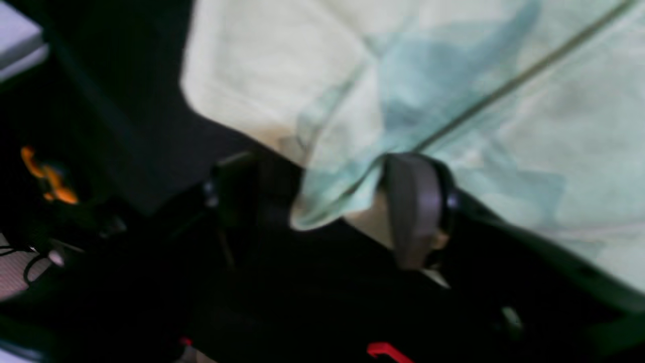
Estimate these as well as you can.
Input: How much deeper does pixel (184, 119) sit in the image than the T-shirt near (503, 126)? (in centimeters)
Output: 7.1 cm more distance.
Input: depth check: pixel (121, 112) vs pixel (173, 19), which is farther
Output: Pixel (121, 112) is the more distant one.
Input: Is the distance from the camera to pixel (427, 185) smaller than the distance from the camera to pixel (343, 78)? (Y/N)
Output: Y
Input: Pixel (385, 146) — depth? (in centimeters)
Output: Roughly 11.6 cm.
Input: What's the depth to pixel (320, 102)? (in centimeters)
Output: Somewhere near 11.6 cm.
